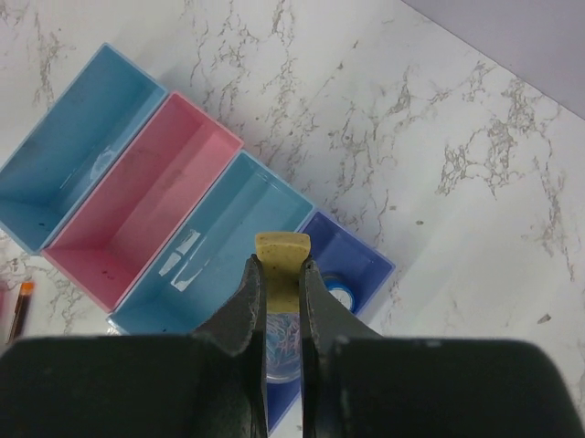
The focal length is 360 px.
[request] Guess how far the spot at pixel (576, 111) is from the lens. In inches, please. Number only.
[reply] 13.1
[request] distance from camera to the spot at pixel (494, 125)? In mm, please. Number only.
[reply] 339
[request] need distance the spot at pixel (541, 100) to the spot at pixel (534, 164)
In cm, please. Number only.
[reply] 6.3
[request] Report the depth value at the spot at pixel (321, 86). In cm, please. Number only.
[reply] 35.1
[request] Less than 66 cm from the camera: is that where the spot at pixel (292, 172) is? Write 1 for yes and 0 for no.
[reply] 1
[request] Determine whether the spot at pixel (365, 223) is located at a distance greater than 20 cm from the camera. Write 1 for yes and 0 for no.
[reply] 1
